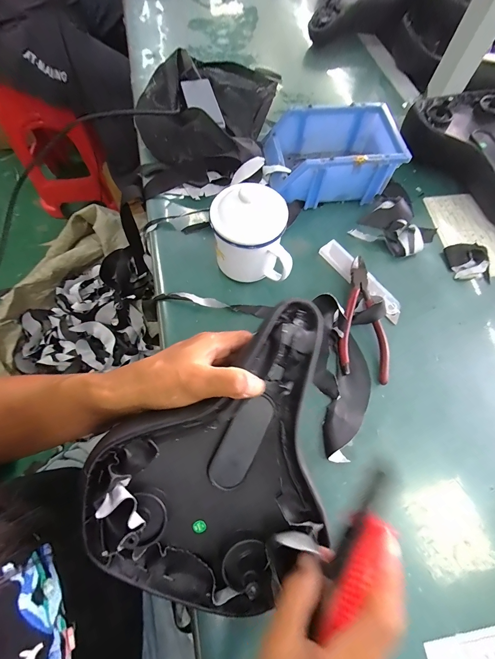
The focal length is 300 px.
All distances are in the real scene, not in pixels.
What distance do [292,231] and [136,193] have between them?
23.8cm

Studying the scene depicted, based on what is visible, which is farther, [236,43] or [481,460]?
[236,43]

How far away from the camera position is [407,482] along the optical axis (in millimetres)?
302

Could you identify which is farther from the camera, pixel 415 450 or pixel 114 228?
pixel 114 228

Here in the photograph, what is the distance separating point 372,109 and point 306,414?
453mm

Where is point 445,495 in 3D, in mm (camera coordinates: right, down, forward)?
(199, 167, 299)

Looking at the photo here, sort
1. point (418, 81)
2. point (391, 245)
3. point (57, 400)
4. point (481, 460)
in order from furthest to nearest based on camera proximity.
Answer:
point (418, 81) > point (391, 245) > point (481, 460) > point (57, 400)

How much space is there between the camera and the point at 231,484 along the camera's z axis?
0.742 ft

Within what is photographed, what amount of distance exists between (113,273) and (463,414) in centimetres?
77.7

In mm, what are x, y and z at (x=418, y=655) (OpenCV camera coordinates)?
(145, 277, 252)

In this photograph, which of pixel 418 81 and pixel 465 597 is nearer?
pixel 465 597

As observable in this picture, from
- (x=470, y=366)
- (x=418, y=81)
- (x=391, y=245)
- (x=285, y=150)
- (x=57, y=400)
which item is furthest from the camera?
(x=418, y=81)

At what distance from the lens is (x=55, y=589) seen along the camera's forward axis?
0.195 m

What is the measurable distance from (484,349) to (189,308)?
36.5 centimetres

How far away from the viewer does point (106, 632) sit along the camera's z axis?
0.314 meters

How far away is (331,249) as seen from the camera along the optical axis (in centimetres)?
40.3

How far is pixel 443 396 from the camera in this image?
33.3cm

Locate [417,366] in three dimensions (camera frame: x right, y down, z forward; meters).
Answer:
(0.199, 0.043, 0.347)

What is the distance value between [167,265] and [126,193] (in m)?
0.126

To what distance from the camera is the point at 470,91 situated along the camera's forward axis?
0.508 m

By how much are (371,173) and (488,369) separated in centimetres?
29.2

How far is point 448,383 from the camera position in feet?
1.108

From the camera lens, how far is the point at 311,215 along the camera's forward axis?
443mm
